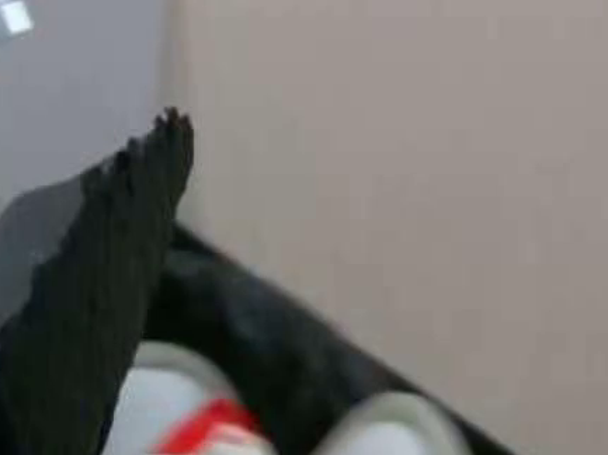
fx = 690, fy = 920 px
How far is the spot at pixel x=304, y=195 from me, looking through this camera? 40.0 in.
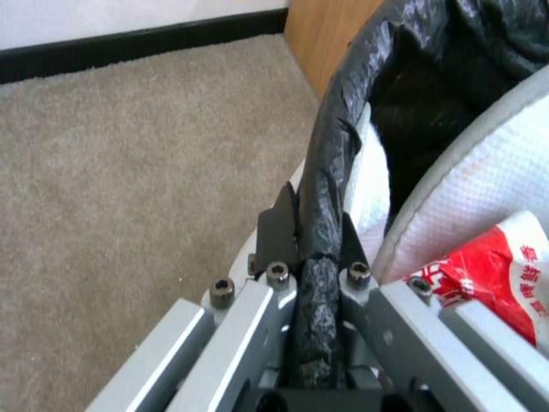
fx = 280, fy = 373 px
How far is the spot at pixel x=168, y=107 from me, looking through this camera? 23.6 in.
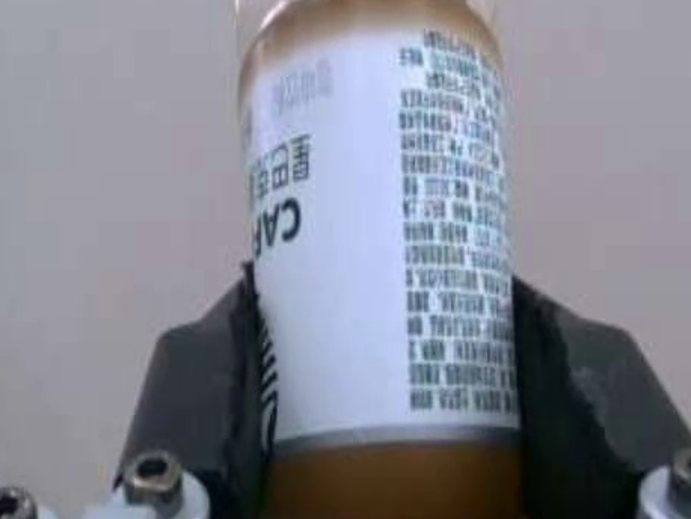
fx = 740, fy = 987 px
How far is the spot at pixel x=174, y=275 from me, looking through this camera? 34.7 in.
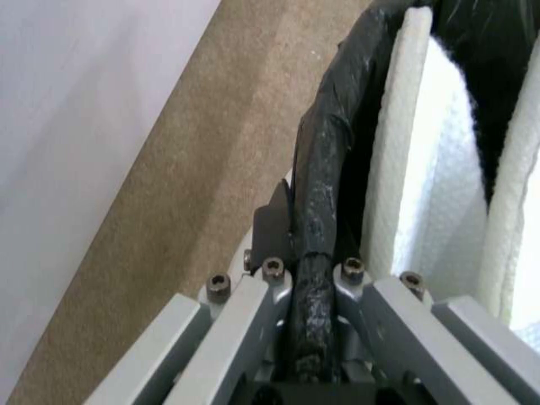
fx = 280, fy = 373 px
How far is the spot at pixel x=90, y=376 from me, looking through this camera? 14.1 in.
